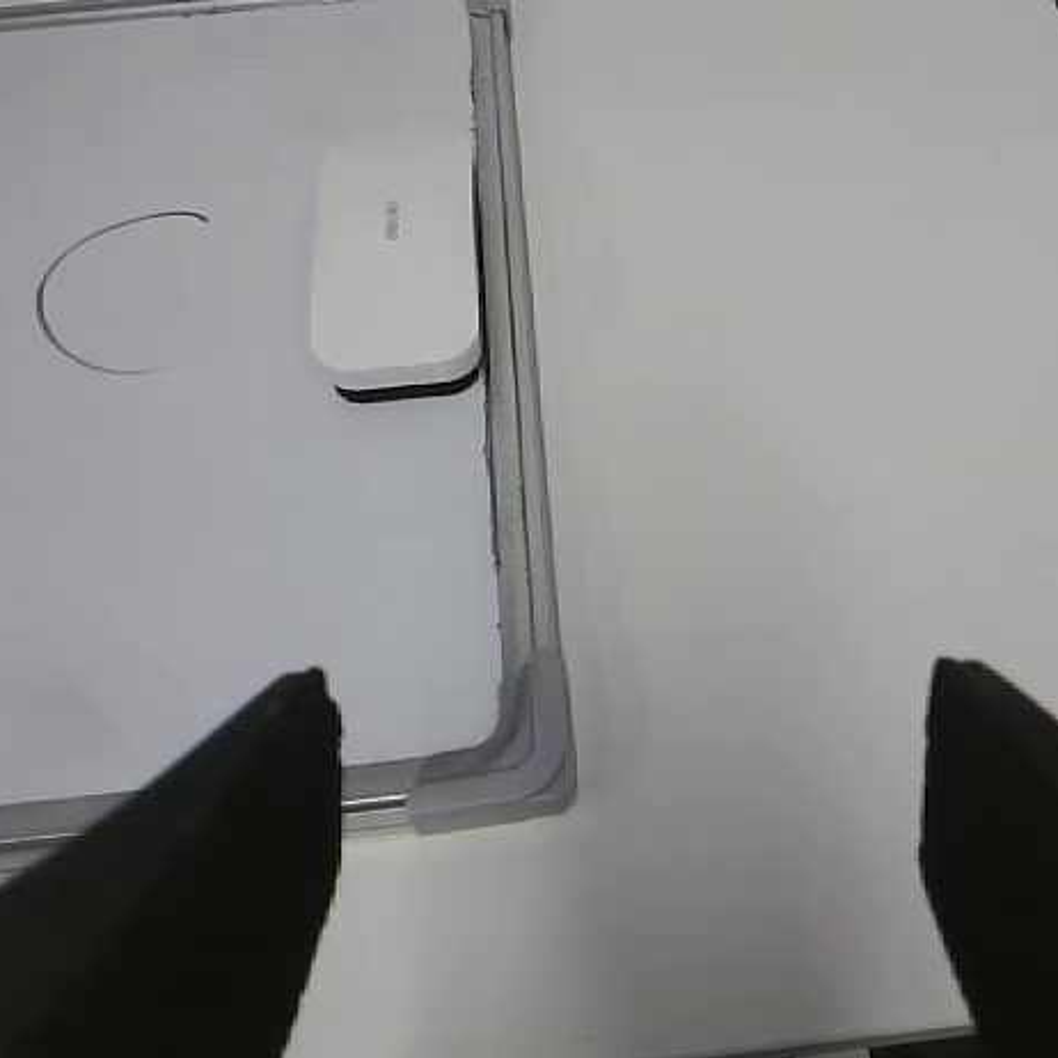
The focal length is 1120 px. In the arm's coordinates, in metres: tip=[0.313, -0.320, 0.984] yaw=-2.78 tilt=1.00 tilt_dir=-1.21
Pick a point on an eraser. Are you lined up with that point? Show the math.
Eraser: pixel (395, 257)
Spot straight below the gripper: (624, 1034)
Gap right in the picture ≈ -0.083 m
Gap up in the picture ≈ 0.267 m
Picture right, in the arm's axes = (cos(yaw), sin(yaw)) = (cos(-2.78), sin(-2.78)) = (-0.935, -0.354)
Picture up, in the arm's axes = (-sin(yaw), cos(yaw)) = (0.354, -0.935)
Move = gap right × picture right + gap up × picture up = -0.083 × (-0.935, -0.354) + 0.267 × (0.354, -0.935) = (0.172, -0.220) m
Goal = tip + move = (0.313, -0.320) + (0.172, -0.220) = (0.485, -0.540) m
Length of the move = √(0.172² + (-0.220)²) = 0.279 m
Lined up (within 0.02 m)? 0.279 ≥ 0.02, so no
